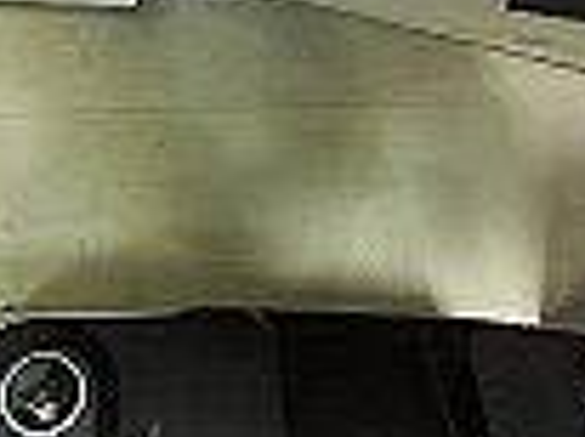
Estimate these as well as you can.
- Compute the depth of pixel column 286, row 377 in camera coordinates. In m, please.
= 0.46
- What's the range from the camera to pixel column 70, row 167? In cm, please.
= 68
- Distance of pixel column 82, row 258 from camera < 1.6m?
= yes
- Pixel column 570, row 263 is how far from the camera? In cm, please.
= 103
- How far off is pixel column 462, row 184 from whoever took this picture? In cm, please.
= 97
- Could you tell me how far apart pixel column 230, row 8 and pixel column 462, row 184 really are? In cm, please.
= 51
